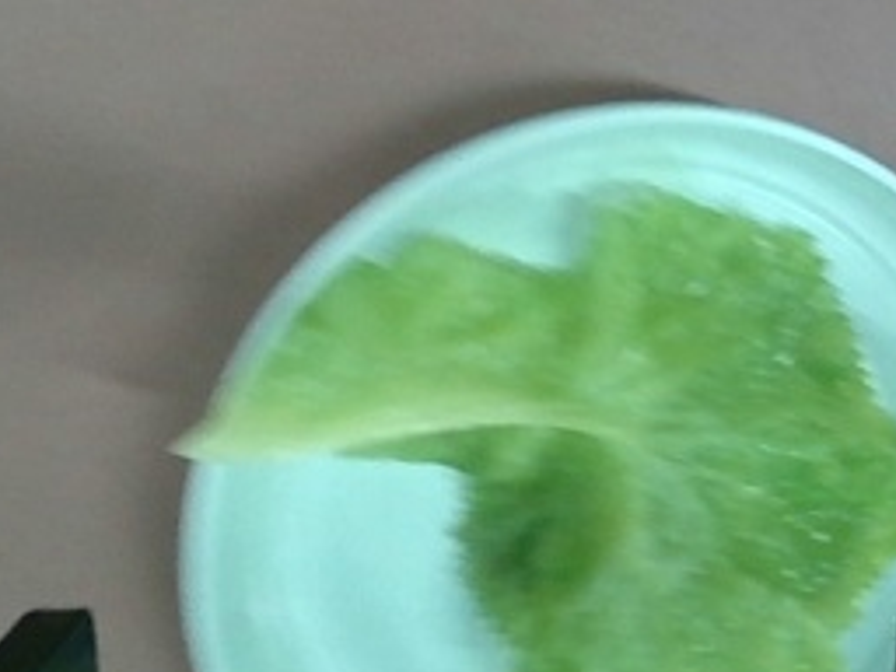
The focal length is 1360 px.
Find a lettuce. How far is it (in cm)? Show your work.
Location: (684, 460)
Endpoints: (390, 260), (847, 625)
Size in the image = √((847 - 390)² + (625 - 260)²) = 585 px
True size ≈ 13.9 cm
Depth = focal length · true size / size in the image = 1360 · 13.9 / 585 = 32.3 cm
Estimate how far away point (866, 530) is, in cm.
32.1
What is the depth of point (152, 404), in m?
0.304
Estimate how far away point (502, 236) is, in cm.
30.1
